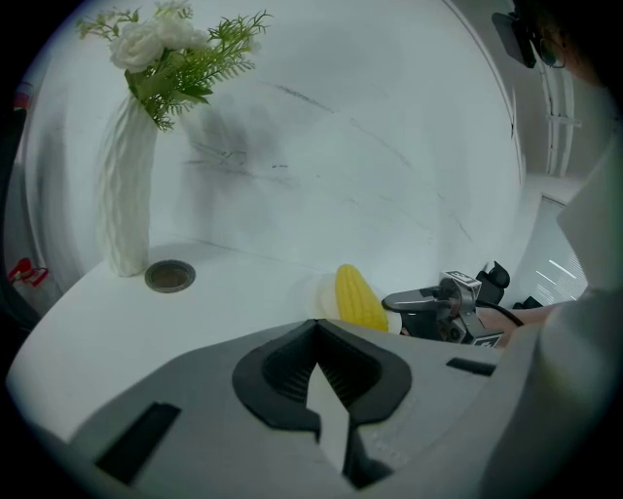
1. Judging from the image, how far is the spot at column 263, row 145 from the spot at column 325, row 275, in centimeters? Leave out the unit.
27.8
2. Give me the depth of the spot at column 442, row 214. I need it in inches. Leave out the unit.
15.5
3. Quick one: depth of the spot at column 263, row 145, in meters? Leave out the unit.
0.211
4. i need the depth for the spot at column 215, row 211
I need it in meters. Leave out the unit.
0.232
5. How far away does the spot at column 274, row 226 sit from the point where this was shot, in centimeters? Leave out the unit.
27.4
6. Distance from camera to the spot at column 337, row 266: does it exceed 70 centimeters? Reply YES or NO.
NO.
